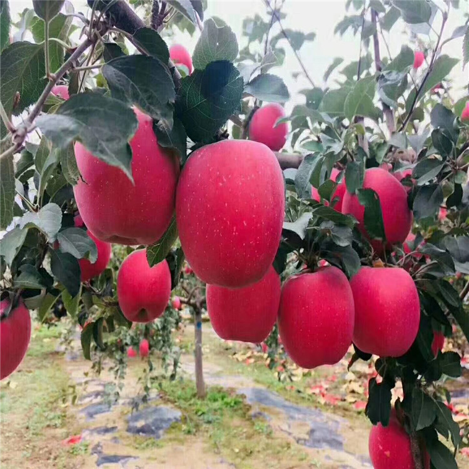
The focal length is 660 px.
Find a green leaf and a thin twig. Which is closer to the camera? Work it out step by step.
Green leaf: at (94, 127), depth: about 43.4 cm
Thin twig: at (425, 76), depth: about 86.7 cm
Depths: 43.4 < 86.7
Closer to the camera: green leaf
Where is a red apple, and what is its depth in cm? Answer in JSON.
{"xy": [231, 211], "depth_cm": 50.6}
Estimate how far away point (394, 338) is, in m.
0.733
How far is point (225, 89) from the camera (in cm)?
51.6
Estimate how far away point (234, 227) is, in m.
0.505
